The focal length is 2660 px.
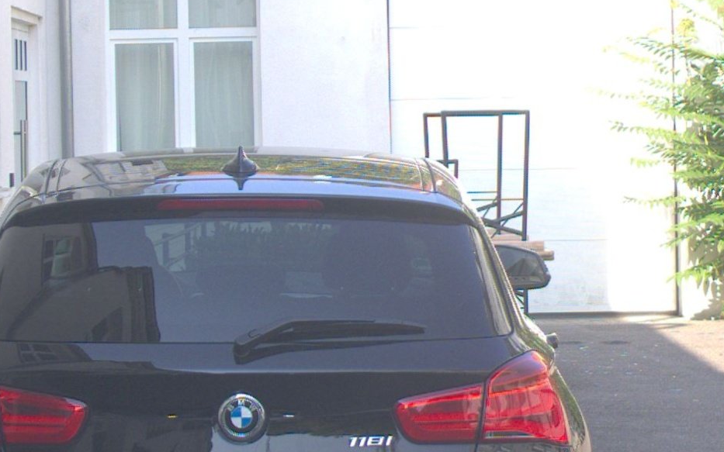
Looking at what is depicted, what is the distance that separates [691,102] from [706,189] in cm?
84

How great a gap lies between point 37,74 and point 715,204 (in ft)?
19.3

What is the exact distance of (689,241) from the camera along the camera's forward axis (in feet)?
74.4

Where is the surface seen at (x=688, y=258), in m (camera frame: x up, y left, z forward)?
(-0.27, -2.79, 22.72)

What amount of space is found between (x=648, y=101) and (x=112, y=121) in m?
4.57

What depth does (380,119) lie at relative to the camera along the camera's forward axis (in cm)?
2197

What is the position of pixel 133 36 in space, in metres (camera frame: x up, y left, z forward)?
(1.59, 1.92, 22.35)

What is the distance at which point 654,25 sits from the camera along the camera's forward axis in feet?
74.3

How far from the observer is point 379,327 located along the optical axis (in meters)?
6.02

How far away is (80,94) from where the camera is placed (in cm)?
2203

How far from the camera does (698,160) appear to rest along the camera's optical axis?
22.3m

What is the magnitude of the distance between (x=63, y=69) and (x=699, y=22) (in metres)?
5.32

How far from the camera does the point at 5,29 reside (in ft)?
61.6

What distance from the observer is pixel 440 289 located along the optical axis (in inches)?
239

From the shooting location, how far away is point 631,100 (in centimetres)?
2269

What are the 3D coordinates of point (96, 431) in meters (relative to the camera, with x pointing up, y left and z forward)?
(-0.46, 0.60, 6.00)
